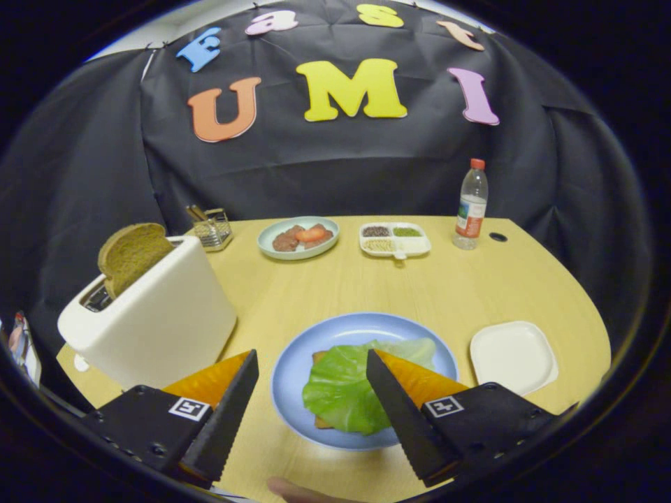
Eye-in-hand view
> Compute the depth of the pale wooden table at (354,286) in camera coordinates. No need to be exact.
approximately 38 cm
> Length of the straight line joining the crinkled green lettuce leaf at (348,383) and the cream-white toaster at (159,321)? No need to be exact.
approximately 20 cm
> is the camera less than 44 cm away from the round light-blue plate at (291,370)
yep
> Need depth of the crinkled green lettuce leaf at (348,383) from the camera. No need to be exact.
approximately 18 cm
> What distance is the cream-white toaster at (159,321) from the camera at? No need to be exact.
approximately 15 cm
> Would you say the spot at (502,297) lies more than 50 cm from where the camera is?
nope
